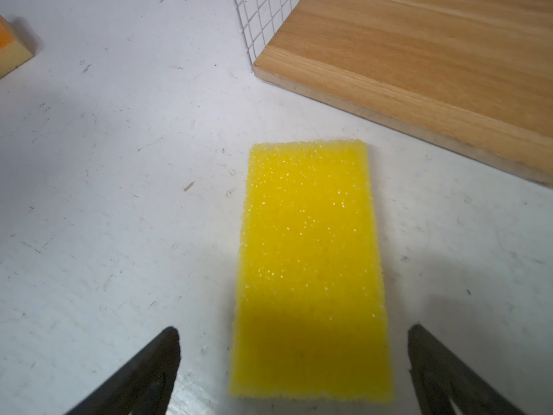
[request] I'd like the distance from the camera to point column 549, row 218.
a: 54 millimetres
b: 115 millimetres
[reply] b
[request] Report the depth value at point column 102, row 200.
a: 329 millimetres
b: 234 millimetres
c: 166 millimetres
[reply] c
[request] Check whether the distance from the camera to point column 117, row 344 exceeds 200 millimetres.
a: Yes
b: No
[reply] b
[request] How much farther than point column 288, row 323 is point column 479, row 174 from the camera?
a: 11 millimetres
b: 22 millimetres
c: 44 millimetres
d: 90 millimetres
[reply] b
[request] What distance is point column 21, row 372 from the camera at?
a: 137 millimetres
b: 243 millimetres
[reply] a
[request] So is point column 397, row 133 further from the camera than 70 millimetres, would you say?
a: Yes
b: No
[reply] a
